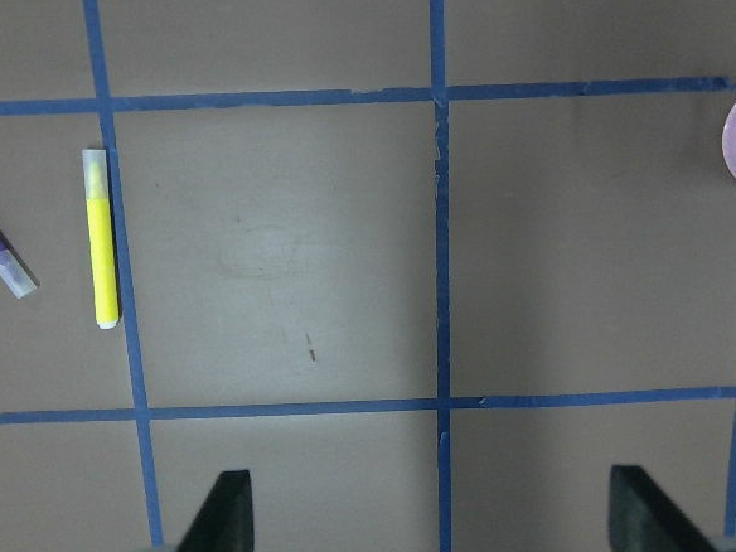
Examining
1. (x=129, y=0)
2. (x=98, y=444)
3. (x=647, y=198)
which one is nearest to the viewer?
(x=129, y=0)

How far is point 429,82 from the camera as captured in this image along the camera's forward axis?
1.366 feet

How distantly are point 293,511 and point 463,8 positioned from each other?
1.364 feet

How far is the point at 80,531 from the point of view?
50.1 cm

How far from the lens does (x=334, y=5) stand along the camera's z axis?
405 mm

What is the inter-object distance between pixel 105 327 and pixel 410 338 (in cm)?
23.3

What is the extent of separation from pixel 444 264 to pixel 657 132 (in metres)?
0.182

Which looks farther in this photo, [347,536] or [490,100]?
[347,536]

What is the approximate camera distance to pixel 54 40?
0.412m

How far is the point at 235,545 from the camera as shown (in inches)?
5.14

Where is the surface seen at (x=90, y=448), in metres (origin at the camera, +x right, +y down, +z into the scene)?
(-0.227, 0.141, 0.483)

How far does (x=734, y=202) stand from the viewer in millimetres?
433

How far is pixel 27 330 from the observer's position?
0.461 meters

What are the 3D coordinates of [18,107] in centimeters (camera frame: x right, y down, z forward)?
(-25.1, -12.1, 42.3)

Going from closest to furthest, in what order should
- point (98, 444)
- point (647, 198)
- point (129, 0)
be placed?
1. point (129, 0)
2. point (647, 198)
3. point (98, 444)

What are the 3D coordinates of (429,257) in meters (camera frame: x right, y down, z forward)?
(0.047, -0.014, 0.445)

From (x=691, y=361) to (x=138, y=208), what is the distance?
17.56 inches

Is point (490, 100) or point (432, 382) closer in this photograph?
point (490, 100)

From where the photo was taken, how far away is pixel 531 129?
0.423 meters

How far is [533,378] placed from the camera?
0.466m

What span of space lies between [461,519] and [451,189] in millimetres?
279

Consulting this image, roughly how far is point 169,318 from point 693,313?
410mm
